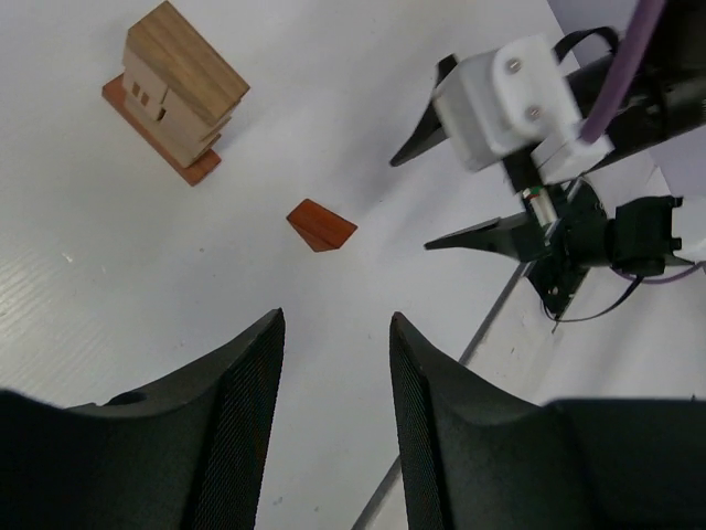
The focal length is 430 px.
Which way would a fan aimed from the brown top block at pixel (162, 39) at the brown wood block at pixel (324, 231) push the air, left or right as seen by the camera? right
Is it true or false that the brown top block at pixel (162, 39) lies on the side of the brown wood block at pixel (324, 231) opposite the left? false
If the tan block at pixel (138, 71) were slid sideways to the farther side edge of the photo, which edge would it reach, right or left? right
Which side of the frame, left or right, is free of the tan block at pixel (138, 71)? right
